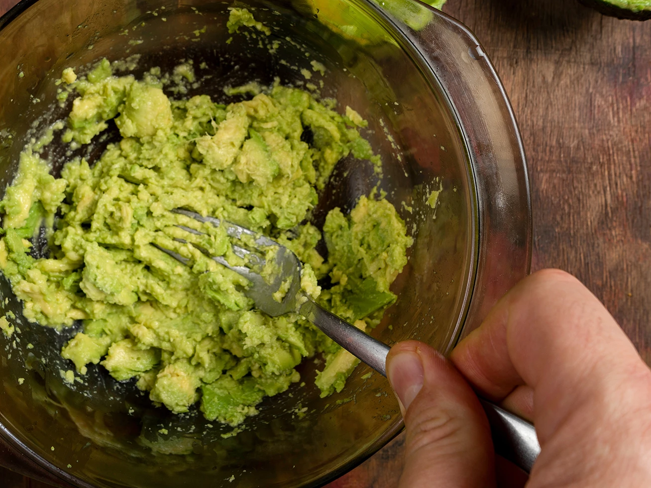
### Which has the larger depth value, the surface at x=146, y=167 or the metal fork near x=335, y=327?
The surface at x=146, y=167

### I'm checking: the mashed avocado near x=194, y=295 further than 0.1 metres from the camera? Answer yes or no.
Yes

